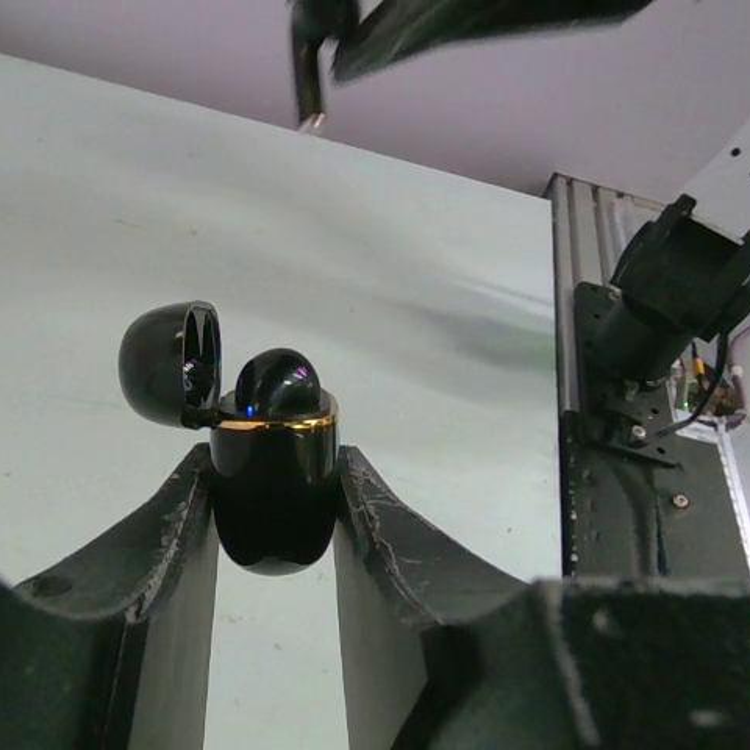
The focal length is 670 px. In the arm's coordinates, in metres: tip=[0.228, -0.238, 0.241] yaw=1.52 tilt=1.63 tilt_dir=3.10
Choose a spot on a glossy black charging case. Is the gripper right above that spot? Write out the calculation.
Glossy black charging case: at (275, 508)
Where the gripper would land: (282, 461)
Gap right in the picture ~ -0.005 m
Gap up in the picture ~ -0.028 m
Picture right, in the arm's axes = (cos(yaw), sin(yaw)) = (cos(1.52), sin(1.52)) = (0.051, 0.999)
Picture up, in the arm's axes = (-sin(yaw), cos(yaw)) = (-0.999, 0.051)
Move = gap right * picture right + gap up * picture up = -0.005 * (0.051, 0.999) + (-0.028) * (-0.999, 0.051) = (0.028, -0.006) m
Goal = tip + move = (0.228, -0.238) + (0.028, -0.006) = (0.256, -0.244) m
Distance to move = sqrt(0.028**2 + (-0.006)**2) = 0.029 m
Lined up (within 0.02 m)? 0.029 >= 0.02, so no
